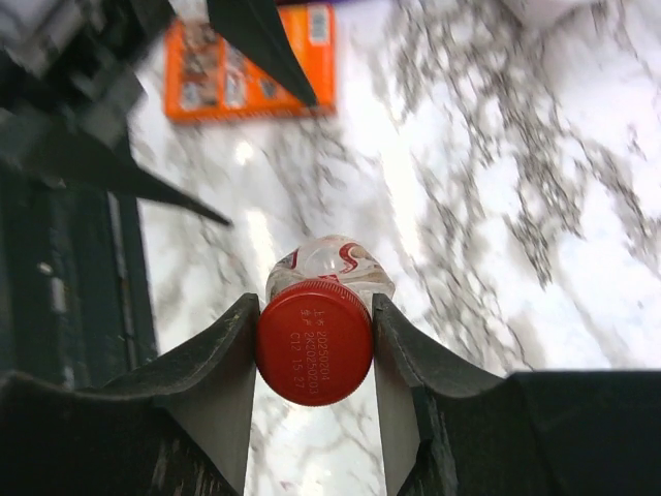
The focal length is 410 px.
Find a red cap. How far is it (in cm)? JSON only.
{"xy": [315, 351], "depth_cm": 13.0}
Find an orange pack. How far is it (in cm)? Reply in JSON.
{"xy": [212, 82], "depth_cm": 40.0}
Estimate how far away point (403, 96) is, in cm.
39.7
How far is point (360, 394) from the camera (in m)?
0.377
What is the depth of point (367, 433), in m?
0.373
